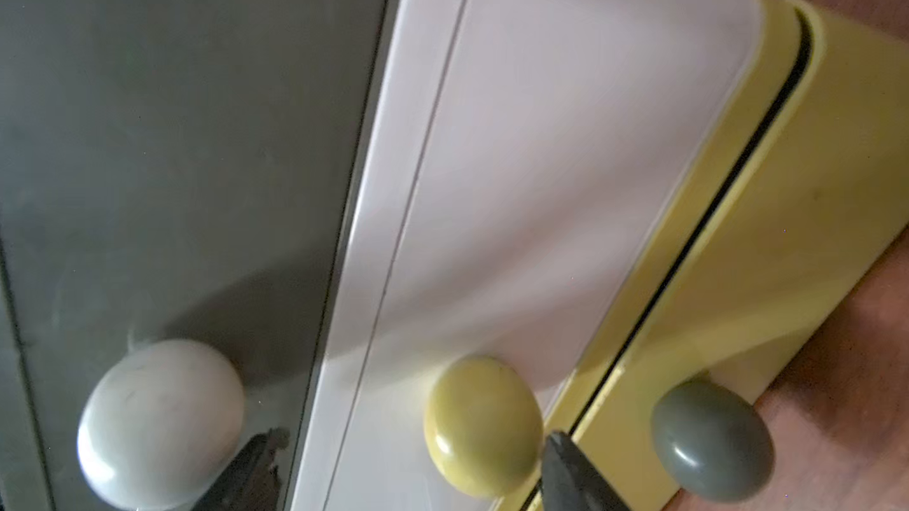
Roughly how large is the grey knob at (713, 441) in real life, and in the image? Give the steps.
Physical span ≈ 2.7 cm
Edges: (668, 474), (756, 412)
Span in the image = sqrt((756 - 668)^2 + (474 - 412)^2) = 108 px
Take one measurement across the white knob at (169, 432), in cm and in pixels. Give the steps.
Physical span ≈ 2.6 cm
Edges: (103, 377), (219, 474)
Span in the image = sqrt((219 - 103)^2 + (474 - 377)^2) = 151 px
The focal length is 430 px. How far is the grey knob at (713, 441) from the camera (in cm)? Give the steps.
Distance = focal length * physical span / span in the image = 430 * 2.7 / 108 = 10.8 cm
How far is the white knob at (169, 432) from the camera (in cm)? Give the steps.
Distance = focal length * physical span / span in the image = 430 * 2.6 / 151 = 7.4 cm
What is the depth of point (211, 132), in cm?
6.6
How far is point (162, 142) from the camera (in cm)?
6.6
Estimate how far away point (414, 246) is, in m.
0.081
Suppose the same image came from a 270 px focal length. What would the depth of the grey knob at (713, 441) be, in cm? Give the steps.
Distance = focal length * physical span / span in the image = 270 * 2.7 / 108 = 6.8 cm
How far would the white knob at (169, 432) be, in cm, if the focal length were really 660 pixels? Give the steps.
Distance = focal length * physical span / span in the image = 660 * 2.6 / 151 = 11.4 cm
